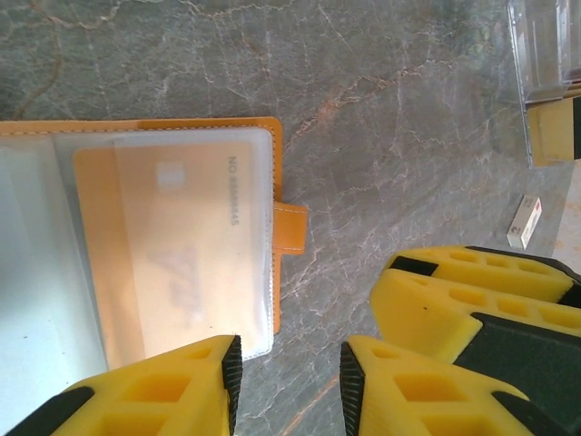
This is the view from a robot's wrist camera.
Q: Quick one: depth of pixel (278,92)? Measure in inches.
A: Approx. 6.0 inches
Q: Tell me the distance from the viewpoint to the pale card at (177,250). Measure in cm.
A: Approx. 12.6 centimeters
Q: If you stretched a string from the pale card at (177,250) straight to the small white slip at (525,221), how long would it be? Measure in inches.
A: Approx. 16.0 inches
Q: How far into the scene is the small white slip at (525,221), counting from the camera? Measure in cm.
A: Approx. 39.4 centimeters
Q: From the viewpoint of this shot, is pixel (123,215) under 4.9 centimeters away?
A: No
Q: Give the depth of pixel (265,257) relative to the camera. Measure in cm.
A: Approx. 14.9 centimeters
